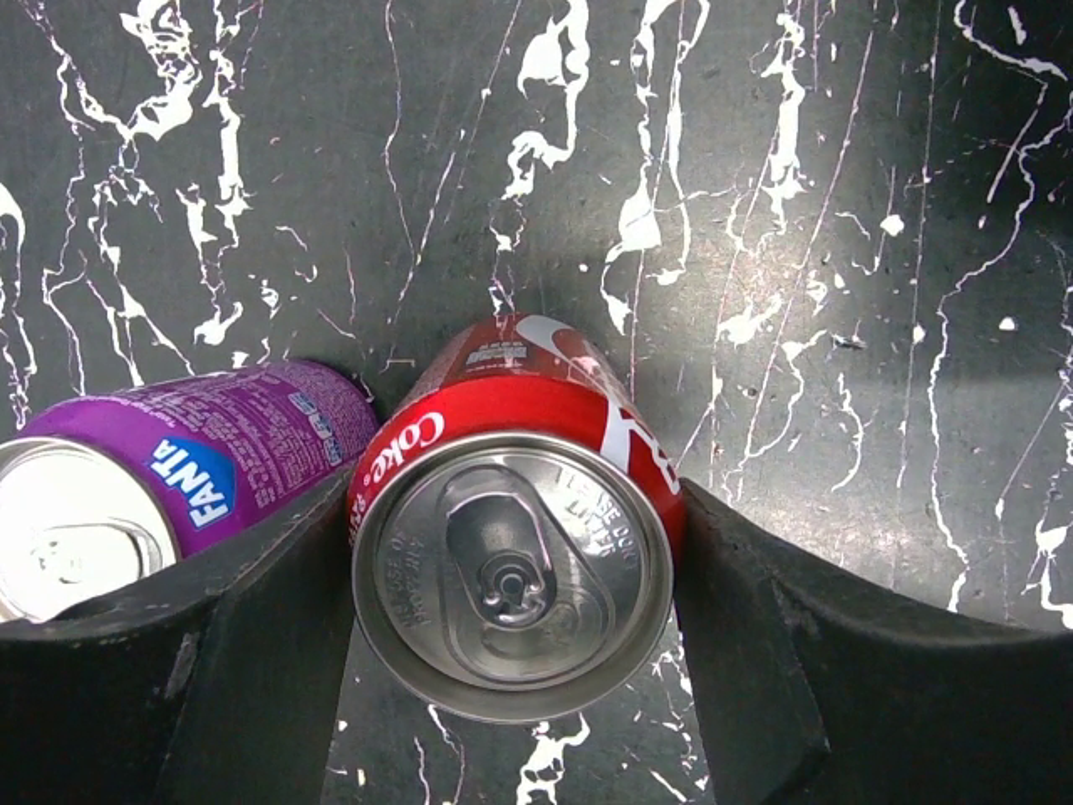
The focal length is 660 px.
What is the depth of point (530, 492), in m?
0.110
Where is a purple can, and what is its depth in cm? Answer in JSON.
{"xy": [124, 482], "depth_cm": 13.1}
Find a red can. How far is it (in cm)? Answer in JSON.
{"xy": [554, 540], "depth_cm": 11.2}
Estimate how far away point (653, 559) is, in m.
0.114
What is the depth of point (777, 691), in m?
0.078
